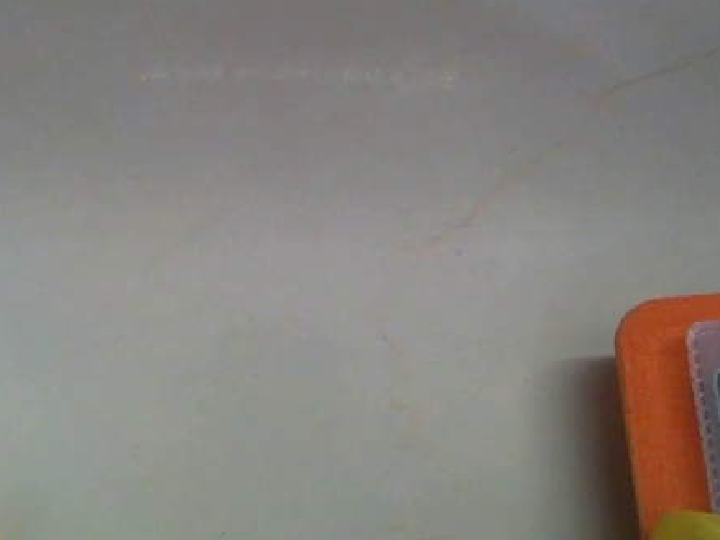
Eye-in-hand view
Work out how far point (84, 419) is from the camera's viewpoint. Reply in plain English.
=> The estimated depth of point (84, 419) from the camera is 4.0 inches.
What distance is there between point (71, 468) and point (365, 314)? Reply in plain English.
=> Going straight from point (71, 468) to point (365, 314) covers 2.2 inches.
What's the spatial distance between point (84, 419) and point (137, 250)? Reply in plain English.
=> The straight-line distance between point (84, 419) and point (137, 250) is 1.2 inches.
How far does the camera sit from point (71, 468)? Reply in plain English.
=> In camera coordinates, point (71, 468) has a depth of 4.0 inches.
